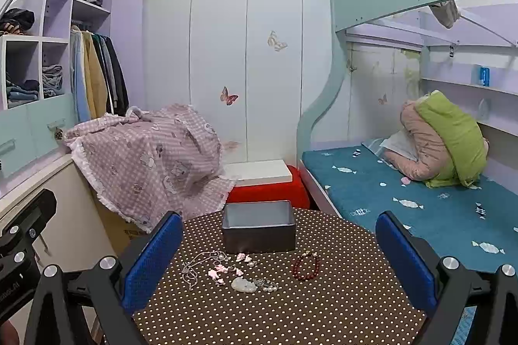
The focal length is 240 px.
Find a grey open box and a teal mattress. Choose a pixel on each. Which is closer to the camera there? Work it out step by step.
Grey open box: pixel (258, 231), depth: about 42.7 cm
Teal mattress: pixel (454, 215), depth: about 89.8 cm
Depths: 42.7 < 89.8
Closer to the camera: grey open box
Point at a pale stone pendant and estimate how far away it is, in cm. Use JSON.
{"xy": [244, 285], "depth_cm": 35.4}
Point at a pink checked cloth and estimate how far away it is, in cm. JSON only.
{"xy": [152, 161], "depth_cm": 88.3}
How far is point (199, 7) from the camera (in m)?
1.379
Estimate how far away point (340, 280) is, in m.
0.364
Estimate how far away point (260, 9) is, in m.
1.464
